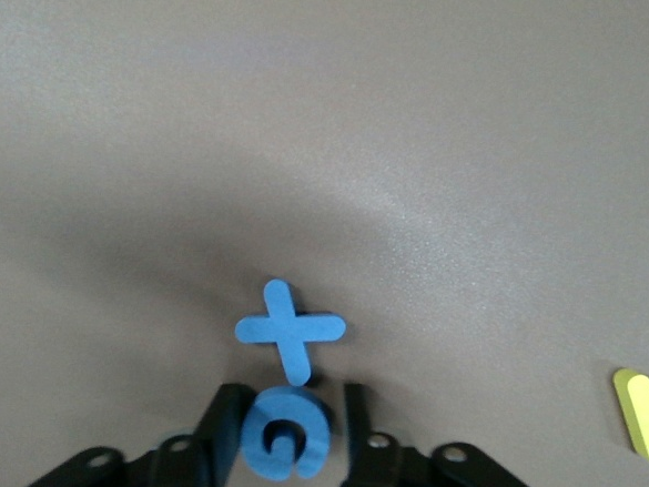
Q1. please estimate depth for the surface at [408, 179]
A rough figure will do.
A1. 15 centimetres

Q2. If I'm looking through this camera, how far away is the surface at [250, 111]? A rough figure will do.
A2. 15 centimetres

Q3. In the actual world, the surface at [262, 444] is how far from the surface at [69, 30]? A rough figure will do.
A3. 16 centimetres

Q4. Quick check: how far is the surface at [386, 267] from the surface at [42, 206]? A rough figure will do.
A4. 12 centimetres

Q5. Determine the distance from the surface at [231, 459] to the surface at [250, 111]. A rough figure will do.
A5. 12 centimetres

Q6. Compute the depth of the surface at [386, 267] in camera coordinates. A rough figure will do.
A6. 15 centimetres

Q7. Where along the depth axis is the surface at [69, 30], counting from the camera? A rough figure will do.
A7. 15 centimetres

